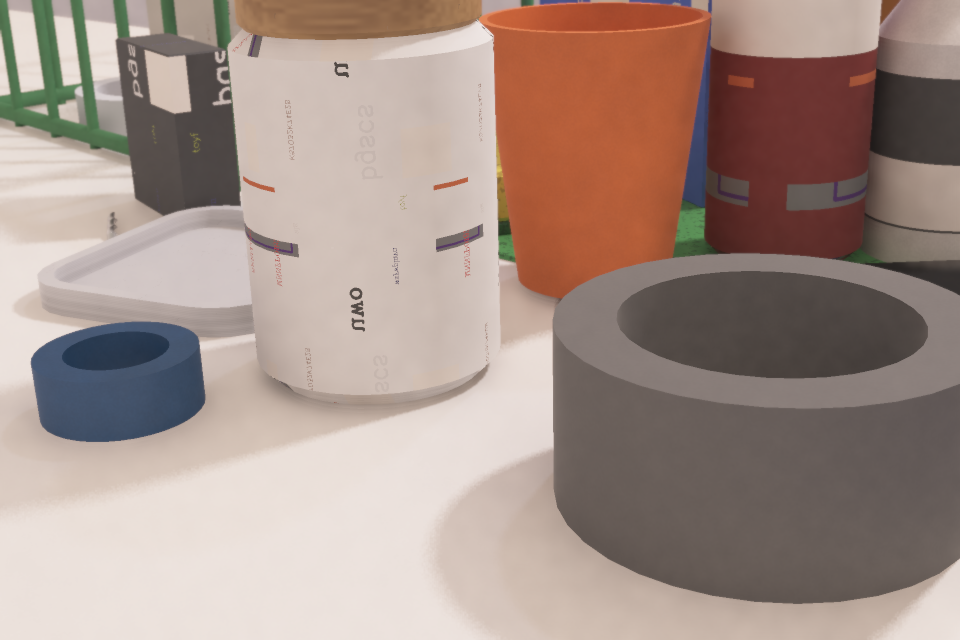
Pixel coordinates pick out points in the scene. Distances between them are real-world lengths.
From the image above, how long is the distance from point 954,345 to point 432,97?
156 millimetres

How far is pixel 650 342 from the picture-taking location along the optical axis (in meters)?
0.354

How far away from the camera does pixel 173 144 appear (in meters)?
0.572

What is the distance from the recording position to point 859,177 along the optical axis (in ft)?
1.606

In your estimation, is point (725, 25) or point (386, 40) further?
point (725, 25)

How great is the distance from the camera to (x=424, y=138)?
367 mm

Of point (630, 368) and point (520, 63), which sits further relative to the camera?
point (520, 63)

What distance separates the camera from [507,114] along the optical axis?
0.459 meters

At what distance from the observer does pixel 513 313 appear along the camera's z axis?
47.0 centimetres

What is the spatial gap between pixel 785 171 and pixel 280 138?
203mm

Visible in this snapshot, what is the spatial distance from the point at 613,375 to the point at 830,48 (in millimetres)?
225

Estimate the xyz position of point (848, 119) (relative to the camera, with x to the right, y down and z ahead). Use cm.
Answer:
(13.6, -7.4, 47.5)

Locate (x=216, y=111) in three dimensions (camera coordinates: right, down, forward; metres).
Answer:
(-0.117, -0.093, 0.573)

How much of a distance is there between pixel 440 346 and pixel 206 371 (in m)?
0.087

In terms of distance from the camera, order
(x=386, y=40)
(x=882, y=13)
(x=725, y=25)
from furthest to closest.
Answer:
(x=882, y=13) → (x=725, y=25) → (x=386, y=40)

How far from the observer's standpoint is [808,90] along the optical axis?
46.7cm

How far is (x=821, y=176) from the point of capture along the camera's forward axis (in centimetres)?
47.9
